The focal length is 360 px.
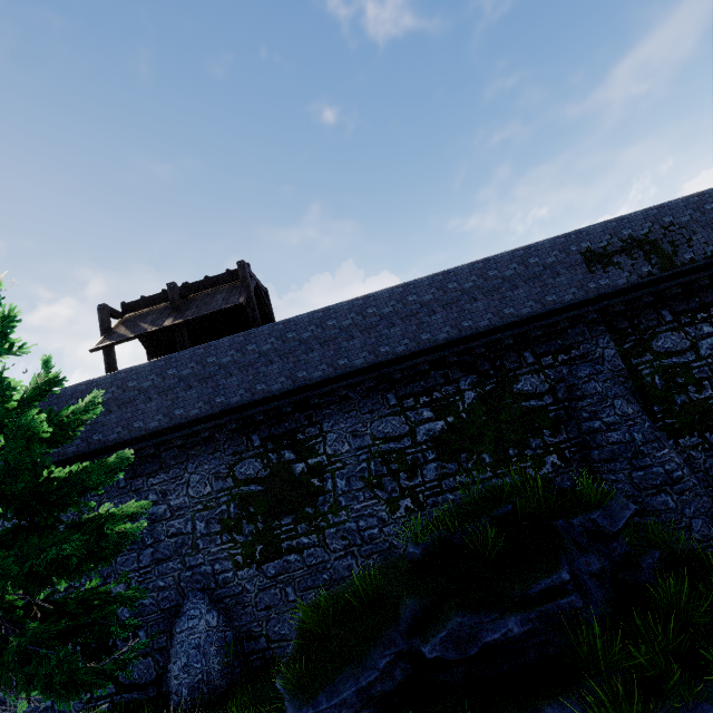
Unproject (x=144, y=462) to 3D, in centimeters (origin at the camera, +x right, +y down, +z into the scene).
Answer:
(-757, 380, 1272)

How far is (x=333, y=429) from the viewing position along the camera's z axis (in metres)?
12.5

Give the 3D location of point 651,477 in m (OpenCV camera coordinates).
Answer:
(8.29, 3.40, 10.03)

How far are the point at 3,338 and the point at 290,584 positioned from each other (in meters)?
10.2

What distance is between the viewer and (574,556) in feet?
22.1

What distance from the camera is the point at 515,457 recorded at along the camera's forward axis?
11.8m

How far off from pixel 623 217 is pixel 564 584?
1256cm

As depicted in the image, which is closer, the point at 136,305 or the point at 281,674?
the point at 281,674

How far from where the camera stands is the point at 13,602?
514 cm

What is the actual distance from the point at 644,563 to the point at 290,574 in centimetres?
955

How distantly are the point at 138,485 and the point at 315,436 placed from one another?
6.50 metres

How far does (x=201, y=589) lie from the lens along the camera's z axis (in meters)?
11.7

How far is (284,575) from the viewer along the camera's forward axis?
11.6 m

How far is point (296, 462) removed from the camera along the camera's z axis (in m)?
12.3

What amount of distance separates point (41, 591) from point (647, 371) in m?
16.3

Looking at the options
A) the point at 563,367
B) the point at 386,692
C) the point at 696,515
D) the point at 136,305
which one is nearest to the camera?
the point at 386,692

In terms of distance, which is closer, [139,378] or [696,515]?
[696,515]

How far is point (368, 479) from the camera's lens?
1202 cm

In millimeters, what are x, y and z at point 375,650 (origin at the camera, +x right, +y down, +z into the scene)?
(334, 5027, 6105)

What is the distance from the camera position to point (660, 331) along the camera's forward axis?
12305 mm

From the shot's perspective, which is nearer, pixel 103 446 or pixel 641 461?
pixel 641 461

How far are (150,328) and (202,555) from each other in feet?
27.4

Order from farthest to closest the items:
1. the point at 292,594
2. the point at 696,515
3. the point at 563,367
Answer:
the point at 563,367
the point at 292,594
the point at 696,515
